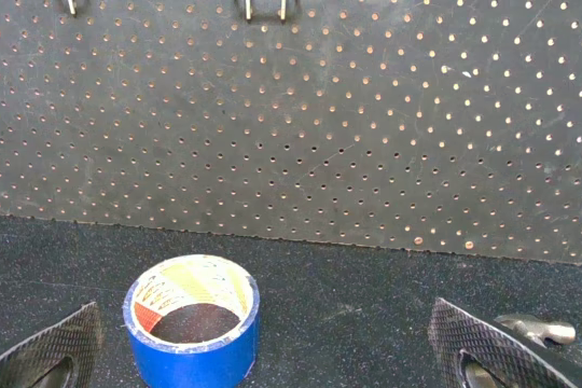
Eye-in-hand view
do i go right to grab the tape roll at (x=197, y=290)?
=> No
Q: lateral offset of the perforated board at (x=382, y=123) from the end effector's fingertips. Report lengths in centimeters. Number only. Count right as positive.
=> 9.8
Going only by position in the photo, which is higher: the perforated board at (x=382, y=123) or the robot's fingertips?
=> The perforated board at (x=382, y=123)
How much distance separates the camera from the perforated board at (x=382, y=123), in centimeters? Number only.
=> 31.4
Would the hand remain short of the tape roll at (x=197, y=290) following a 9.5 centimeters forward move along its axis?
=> Yes
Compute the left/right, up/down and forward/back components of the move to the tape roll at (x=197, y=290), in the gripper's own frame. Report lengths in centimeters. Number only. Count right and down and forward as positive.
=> [-5.8, 12.6, 13.9]
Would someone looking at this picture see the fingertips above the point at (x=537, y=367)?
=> Yes
